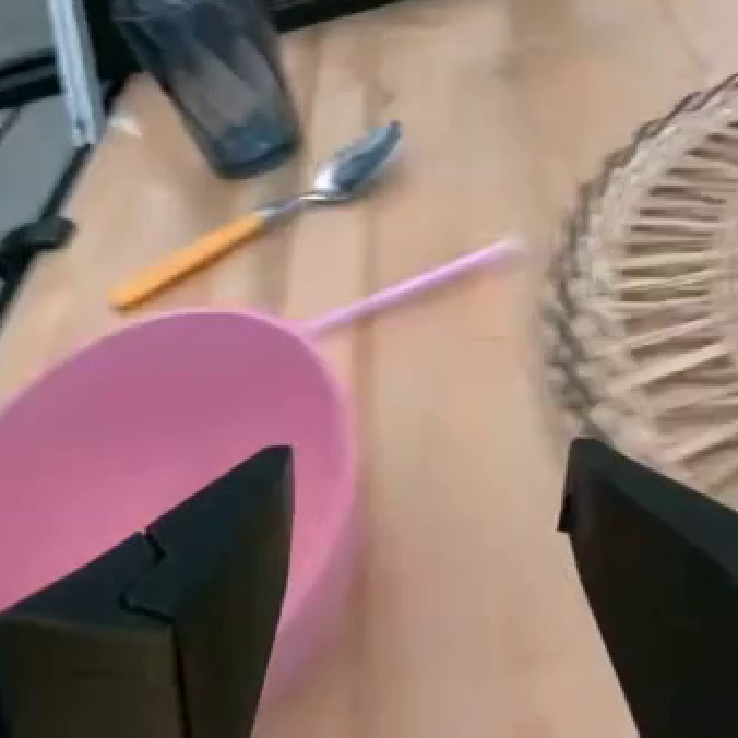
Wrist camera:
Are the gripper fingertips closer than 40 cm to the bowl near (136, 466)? yes
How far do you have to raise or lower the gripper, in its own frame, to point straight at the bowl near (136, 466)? down: 8.5 cm
